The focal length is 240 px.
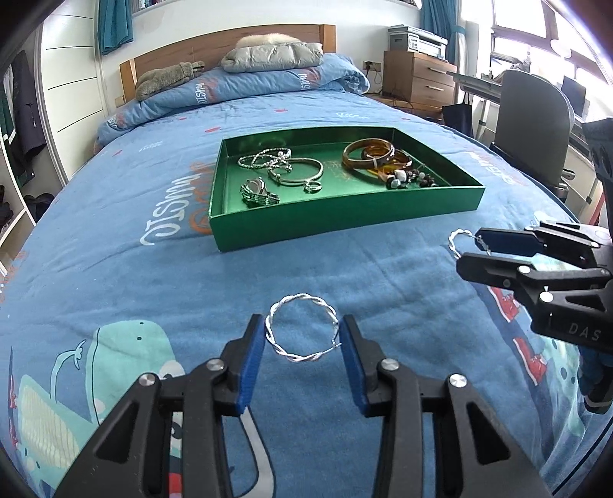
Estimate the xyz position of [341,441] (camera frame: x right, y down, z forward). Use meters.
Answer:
(0.021, 0.101, 0.100)

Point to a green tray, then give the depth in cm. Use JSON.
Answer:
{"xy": [344, 214], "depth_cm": 19.2}

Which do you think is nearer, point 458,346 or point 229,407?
point 229,407

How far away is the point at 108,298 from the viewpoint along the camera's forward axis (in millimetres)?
157

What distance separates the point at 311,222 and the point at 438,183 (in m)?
0.21

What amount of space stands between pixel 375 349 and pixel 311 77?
1.34 m

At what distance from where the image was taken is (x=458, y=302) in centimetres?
14.8

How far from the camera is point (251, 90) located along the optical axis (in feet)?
3.13

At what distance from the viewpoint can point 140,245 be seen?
199 millimetres

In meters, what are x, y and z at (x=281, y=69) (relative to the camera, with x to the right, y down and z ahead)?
(-0.114, -0.992, 0.941)

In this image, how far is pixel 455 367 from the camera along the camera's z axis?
4.68 inches

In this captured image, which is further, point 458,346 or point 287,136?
point 287,136

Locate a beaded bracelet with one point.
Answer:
(409, 177)

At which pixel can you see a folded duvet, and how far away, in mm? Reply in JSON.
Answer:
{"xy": [245, 87], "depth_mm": 935}

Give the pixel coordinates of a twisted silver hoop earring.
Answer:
[302,327]

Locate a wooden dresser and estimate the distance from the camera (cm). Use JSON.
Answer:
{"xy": [418, 78], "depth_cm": 117.5}

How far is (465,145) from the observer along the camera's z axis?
0.43m

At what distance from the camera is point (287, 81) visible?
0.97 meters

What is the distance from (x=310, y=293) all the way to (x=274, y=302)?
25 millimetres

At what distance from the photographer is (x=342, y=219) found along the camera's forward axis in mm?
195

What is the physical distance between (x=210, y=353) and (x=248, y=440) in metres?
0.06

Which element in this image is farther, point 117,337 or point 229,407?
point 117,337
